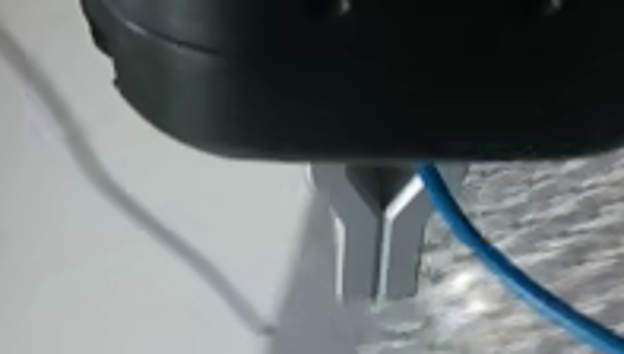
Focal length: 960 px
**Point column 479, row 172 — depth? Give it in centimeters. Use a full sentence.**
Point column 479, row 172 is at a depth of 41.5 cm.

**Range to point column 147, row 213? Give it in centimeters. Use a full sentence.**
From the viewpoint of this photo, point column 147, row 213 is 134.1 cm away.

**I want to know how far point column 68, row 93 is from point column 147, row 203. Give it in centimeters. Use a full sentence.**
Between point column 68, row 93 and point column 147, row 203, the distance is 25.2 cm.

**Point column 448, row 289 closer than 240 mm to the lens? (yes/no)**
No

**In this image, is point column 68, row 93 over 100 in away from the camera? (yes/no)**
No

